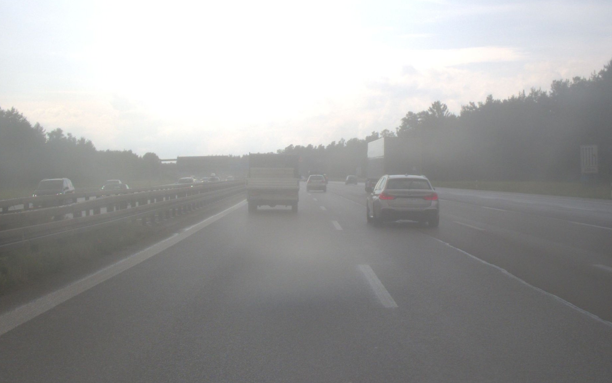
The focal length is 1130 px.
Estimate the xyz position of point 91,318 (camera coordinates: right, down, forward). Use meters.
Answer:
(-2.20, 1.29, 11.63)

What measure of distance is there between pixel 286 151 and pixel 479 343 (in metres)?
35.2

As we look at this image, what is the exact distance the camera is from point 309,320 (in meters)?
11.3

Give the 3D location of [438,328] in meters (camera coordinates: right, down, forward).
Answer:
(1.28, 1.32, 10.99)

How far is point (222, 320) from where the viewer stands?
1161 centimetres

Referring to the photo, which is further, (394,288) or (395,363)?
(394,288)

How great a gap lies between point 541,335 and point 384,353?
195cm

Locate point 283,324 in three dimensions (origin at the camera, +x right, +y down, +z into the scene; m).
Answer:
(-0.23, 1.34, 11.51)

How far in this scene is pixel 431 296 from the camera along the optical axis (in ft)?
45.5

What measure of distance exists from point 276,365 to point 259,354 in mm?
565

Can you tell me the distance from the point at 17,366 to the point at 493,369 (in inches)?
145

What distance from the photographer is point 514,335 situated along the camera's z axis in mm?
10685

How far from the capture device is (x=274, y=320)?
1159cm

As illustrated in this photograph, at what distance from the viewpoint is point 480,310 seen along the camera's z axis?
490 inches

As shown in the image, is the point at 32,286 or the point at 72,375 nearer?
the point at 72,375

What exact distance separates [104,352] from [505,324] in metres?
4.26

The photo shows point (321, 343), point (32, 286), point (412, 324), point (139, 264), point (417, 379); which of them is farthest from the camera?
point (139, 264)

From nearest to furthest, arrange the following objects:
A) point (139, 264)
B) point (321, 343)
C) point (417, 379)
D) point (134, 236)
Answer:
point (417, 379) → point (321, 343) → point (139, 264) → point (134, 236)

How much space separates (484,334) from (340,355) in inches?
71.3

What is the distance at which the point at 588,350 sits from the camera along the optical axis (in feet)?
31.3

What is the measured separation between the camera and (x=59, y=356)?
30.1 feet

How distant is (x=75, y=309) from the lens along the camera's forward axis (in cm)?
1222

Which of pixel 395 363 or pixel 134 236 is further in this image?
pixel 134 236
